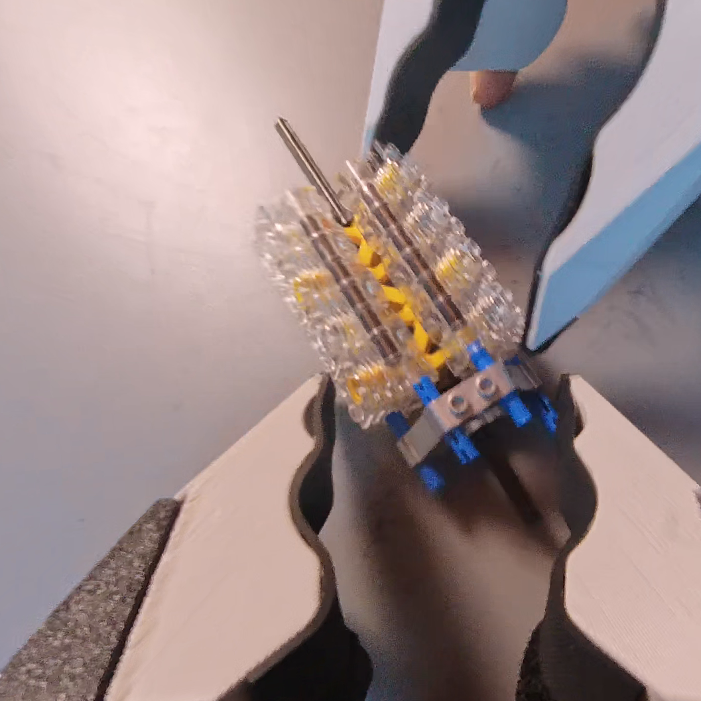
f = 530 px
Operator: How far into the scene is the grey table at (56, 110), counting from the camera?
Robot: The depth is 0.22 m.
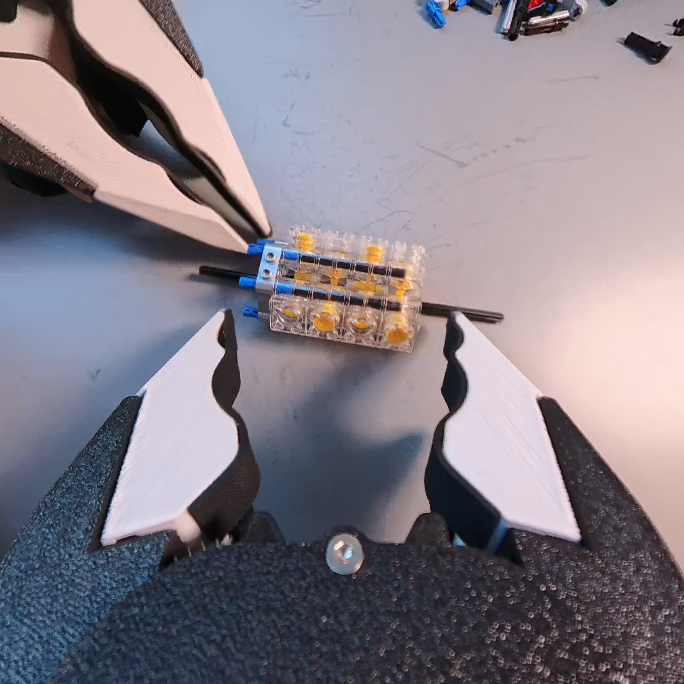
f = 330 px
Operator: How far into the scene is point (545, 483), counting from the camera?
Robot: The depth is 0.07 m.
